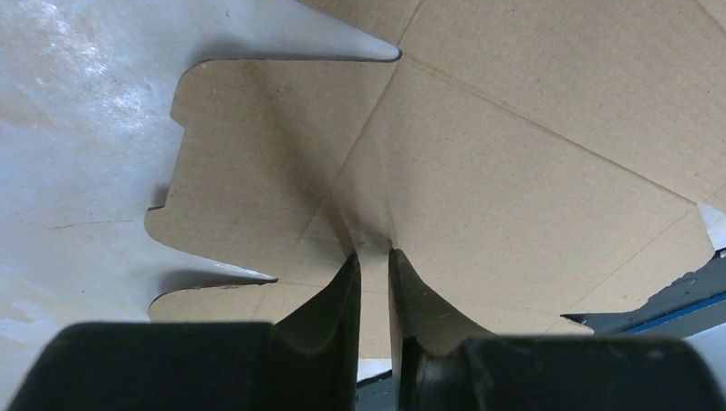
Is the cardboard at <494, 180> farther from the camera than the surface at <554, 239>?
No.
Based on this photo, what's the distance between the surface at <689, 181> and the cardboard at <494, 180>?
They're about 10.2cm apart.
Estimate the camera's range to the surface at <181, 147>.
The surface at <181, 147> sits about 10.3cm away.
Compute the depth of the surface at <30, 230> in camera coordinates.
The surface at <30, 230> sits about 10.9cm away.
